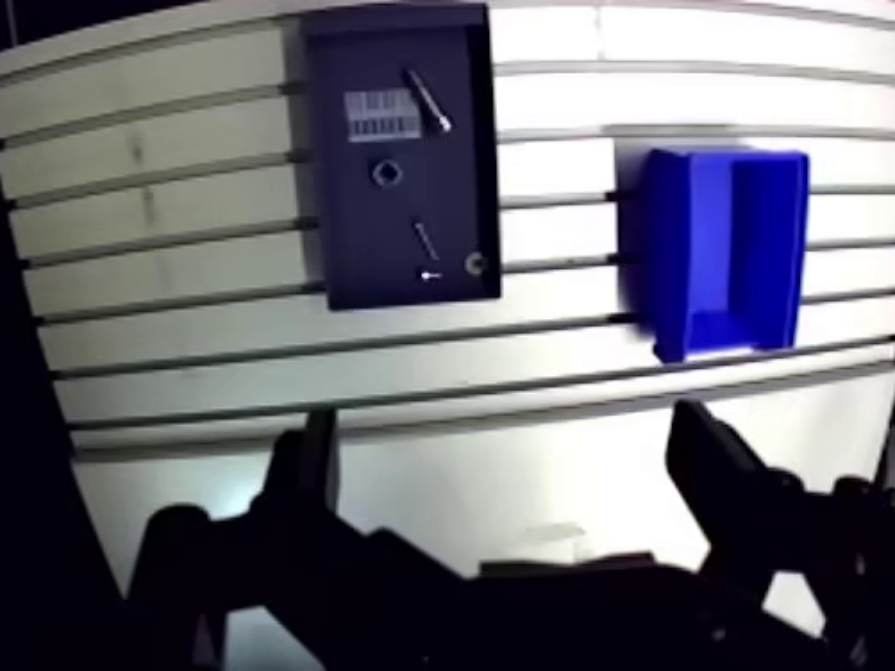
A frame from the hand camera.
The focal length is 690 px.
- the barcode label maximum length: 52 mm.
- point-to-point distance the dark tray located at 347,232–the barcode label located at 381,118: 86 mm.
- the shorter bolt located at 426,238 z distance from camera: 490 mm.
